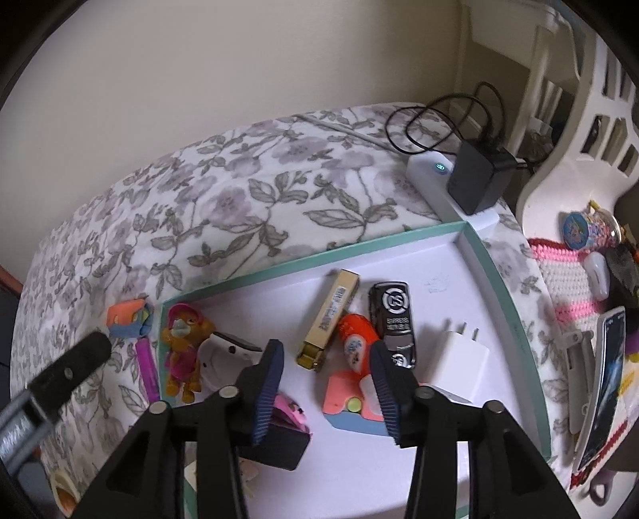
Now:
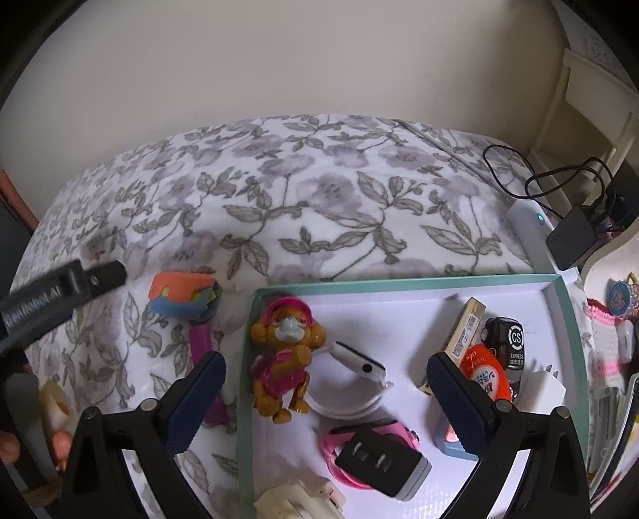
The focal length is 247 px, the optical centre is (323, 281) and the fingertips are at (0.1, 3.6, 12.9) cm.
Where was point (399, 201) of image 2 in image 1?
[285, 195]
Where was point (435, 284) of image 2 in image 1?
[303, 265]
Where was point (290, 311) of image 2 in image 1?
[181, 314]
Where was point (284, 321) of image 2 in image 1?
[174, 323]
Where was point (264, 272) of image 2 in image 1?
[179, 287]
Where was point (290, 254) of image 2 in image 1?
[196, 268]
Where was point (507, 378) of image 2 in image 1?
[385, 345]
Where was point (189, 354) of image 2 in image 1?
[138, 364]
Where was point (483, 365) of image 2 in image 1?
[352, 335]
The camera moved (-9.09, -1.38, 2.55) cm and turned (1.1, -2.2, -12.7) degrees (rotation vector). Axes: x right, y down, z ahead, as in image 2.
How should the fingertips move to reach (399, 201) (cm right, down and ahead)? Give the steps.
Match in image 1: (285, 195)
Lens distortion: too large to triangulate
Depth ≈ 23.9 cm
Right of the camera ≈ 7.9 cm
Down from the camera ≈ -8.3 cm
From the fingertips = (right, down, depth) - fingertips = (7.9, -8.3, 23.9) - (0.1, 3.6, 12.9) = (7.8, -11.9, 11.0) cm
Is that point where the fingertips would close? no
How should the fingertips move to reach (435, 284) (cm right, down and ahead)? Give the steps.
Match in image 1: (303, 265)
Lens distortion: too large to triangulate
Depth ≈ 16.9 cm
Right of the camera ≈ 8.3 cm
Down from the camera ≈ 0.2 cm
From the fingertips = (right, down, depth) - fingertips = (8.3, 0.2, 16.9) - (0.1, 3.6, 12.9) = (8.2, -3.4, 4.0) cm
Is that point where the fingertips would close? no
